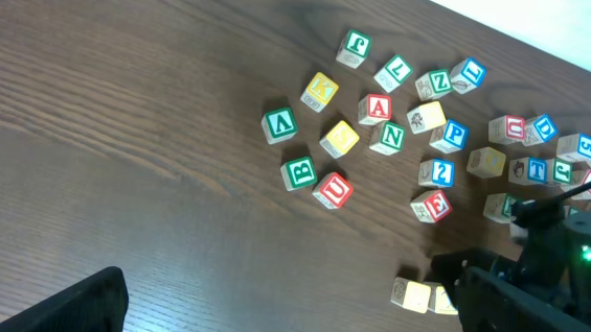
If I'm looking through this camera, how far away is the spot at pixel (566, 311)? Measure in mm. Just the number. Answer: 264
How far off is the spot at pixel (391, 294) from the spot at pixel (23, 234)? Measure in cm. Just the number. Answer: 41
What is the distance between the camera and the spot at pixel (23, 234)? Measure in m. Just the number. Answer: 0.33
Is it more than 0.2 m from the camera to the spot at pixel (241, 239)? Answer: yes
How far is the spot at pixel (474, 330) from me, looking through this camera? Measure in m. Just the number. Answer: 0.08
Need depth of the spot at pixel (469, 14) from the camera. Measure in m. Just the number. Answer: 0.50
